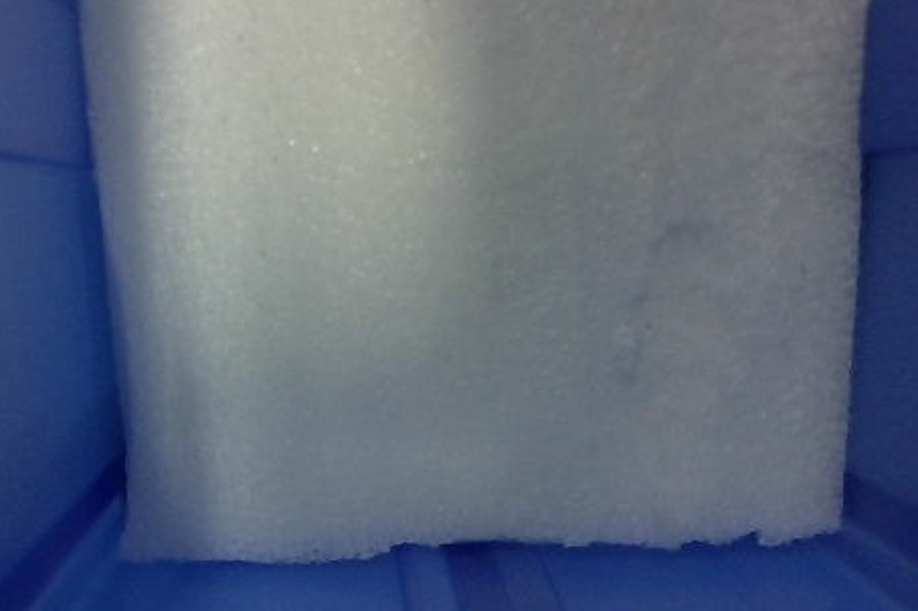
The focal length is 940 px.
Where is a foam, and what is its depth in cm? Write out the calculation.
Pixel: (478, 150)
Endpoints: (106, 208), (858, 208)
Apparent size = 858 - 106 = 752 px
Actual size: about 16.4 cm
Depth = focal length * actual size / apparent size = 940 * 16.4 / 752 = 20.5 cm
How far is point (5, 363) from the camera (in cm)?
16.2
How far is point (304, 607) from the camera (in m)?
0.196
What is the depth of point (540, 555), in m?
0.217
